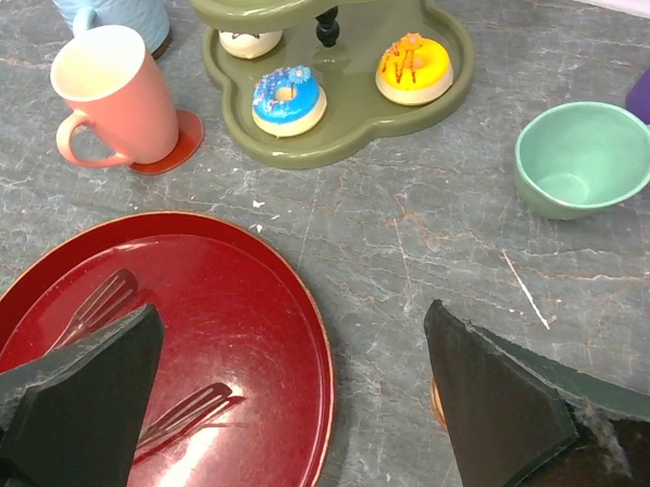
The physical width of the blue-iced donut seen at (x=288, y=98) comes out to 6.5 centimetres.
Relative to the camera, the green mug seen at (x=586, y=147) sits at a depth of 36.4 centimetres.
